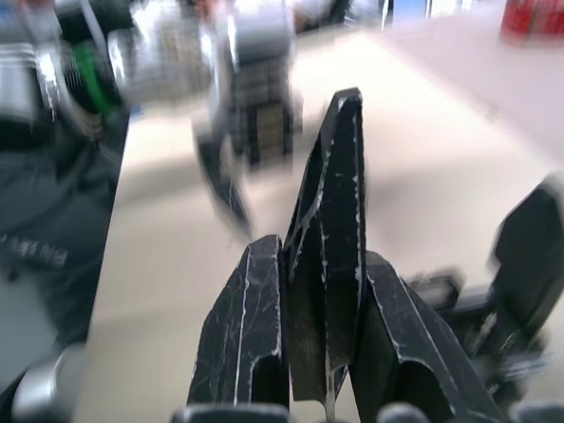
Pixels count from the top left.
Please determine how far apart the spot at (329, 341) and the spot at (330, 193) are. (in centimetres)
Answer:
Best guess: 2.8 centimetres.
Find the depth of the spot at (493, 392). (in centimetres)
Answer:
Approximately 13.6 centimetres.
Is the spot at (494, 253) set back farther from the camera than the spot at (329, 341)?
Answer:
Yes
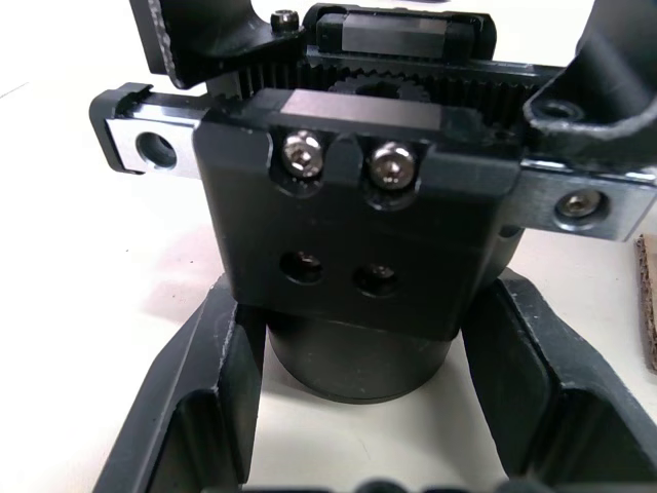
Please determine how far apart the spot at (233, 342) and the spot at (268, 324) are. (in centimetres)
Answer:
Best guess: 2.0 centimetres.
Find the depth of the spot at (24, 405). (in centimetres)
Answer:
Approximately 8.7 centimetres.
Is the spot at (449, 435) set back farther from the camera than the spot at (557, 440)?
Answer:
Yes
